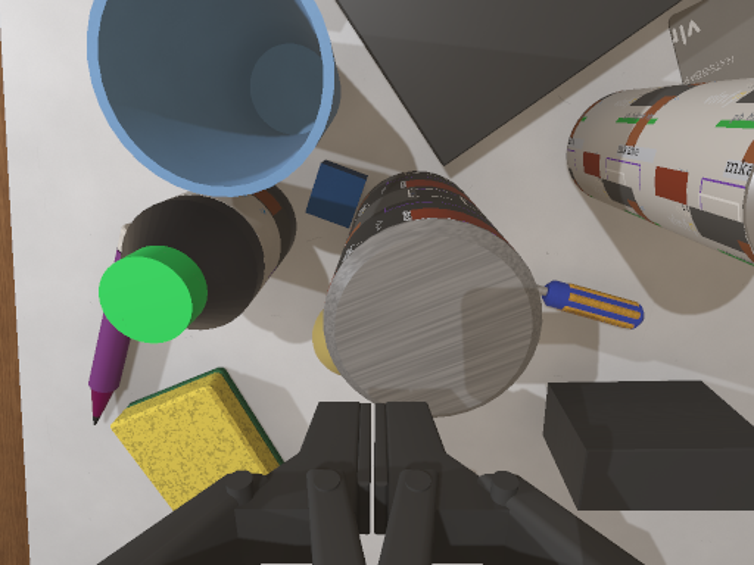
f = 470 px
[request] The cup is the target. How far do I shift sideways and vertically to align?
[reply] Left: 0.065 m, up: 0.076 m.
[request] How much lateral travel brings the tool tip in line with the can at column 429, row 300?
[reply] Right: 0.016 m.
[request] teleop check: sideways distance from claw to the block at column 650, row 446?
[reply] Right: 0.133 m.
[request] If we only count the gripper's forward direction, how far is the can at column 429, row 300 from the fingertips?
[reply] Roughly 0.033 m.
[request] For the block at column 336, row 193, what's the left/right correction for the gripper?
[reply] Left: 0.018 m.
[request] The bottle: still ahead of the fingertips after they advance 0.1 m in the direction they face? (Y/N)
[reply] N.
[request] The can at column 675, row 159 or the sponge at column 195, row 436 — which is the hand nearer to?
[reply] The can.
